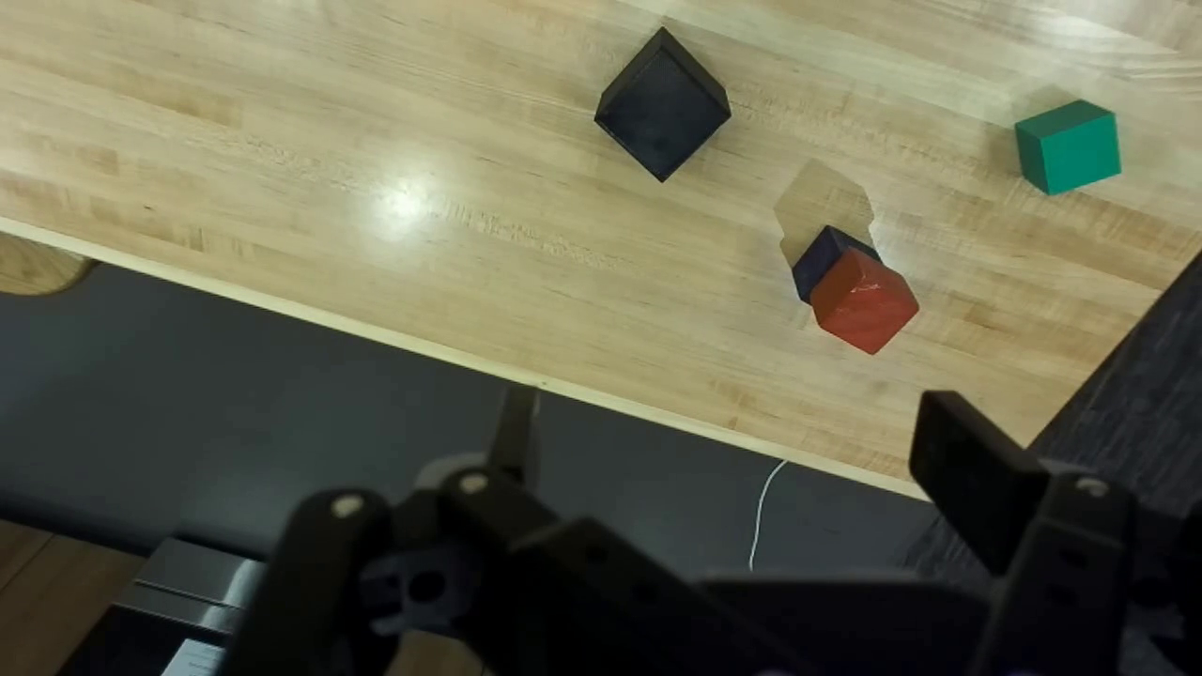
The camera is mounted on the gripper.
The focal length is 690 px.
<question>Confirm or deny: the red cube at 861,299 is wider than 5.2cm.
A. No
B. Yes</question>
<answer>B</answer>
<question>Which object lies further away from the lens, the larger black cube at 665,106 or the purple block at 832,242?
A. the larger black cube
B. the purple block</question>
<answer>B</answer>
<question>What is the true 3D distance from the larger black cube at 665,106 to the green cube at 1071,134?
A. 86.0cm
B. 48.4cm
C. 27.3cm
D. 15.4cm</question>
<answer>C</answer>
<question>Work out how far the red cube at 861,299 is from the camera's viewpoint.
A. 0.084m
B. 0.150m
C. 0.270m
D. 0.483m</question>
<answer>D</answer>
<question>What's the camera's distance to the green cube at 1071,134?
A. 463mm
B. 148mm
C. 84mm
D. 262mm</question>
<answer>A</answer>
